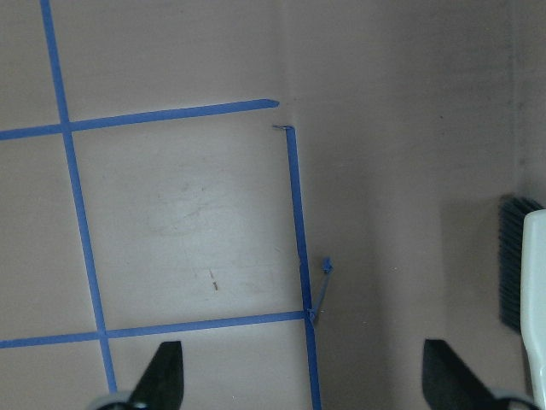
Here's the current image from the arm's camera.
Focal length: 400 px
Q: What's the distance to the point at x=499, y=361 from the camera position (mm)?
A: approximately 459 millimetres
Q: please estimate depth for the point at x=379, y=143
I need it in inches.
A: approximately 16.8 inches
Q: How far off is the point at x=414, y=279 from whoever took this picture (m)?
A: approximately 0.447 metres
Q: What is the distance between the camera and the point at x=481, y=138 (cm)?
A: approximately 42.4 centimetres
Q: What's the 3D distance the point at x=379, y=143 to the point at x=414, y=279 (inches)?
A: approximately 6.2 inches
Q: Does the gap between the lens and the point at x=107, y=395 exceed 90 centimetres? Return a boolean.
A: false
